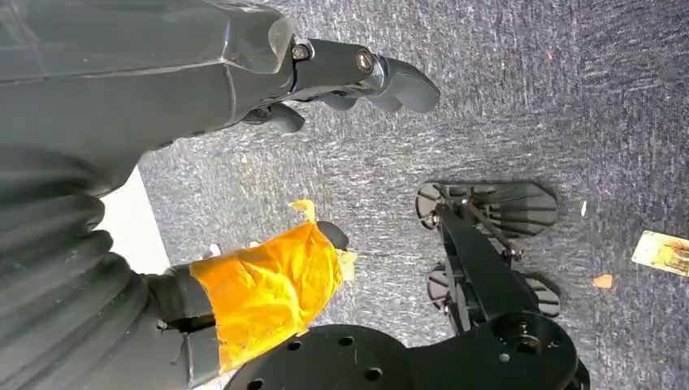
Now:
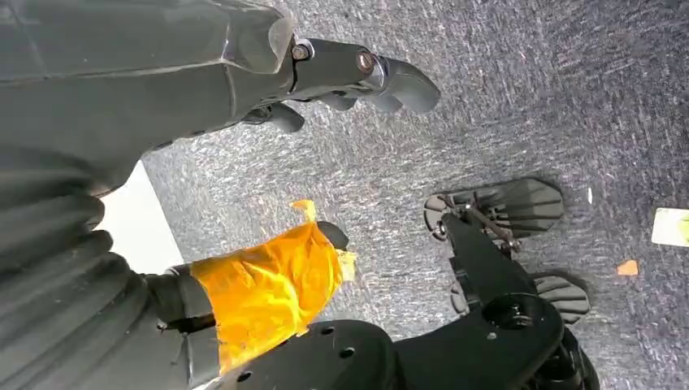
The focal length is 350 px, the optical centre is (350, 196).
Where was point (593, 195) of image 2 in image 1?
[587, 208]
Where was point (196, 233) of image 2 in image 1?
[168, 182]
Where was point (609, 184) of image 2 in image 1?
[605, 200]
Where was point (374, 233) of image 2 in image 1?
[361, 211]
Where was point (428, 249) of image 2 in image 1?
[413, 234]
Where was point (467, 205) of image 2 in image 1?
[463, 200]
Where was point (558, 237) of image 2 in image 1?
[544, 243]
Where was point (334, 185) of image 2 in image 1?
[326, 156]
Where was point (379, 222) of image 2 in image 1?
[368, 200]
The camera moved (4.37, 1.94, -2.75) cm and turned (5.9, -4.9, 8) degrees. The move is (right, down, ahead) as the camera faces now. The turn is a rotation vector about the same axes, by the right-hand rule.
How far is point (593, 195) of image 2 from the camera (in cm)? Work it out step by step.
In image 1: (587, 208)
Lens distortion: small
Corrected for the turn = (587, 208) rotated by (-5.9, 4.9, -8) degrees = (636, 208)
Disparity in x = 636 − 593 = 43 px
Pixels from centre = 636 − 350 = 286 px
Depth = (focal length × move right − pixels from centre × move ahead) ÷ disparity = (350 × 4.37 − 286 × (-2.75)) ÷ 43 = (1529.5 − (-786.5)) ÷ 43 = 2316 ÷ 43 = 53.9 cm
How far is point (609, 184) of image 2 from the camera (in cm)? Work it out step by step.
In image 1: (605, 200)
Lens distortion: small
Corrected for the turn = (605, 200) rotated by (-5.9, 4.9, -8) degrees = (655, 197)
Disparity in x = 655 − 609 = 46 px
Pixels from centre = 655 − 350 = 305 px
Depth = (focal length × move right − pixels from centre × move ahead) ÷ disparity = (350 × 4.37 − 305 × (-2.75)) ÷ 46 = (1529.5 − (-838.75)) ÷ 46 = 2368.25 ÷ 46 = 51.5 cm
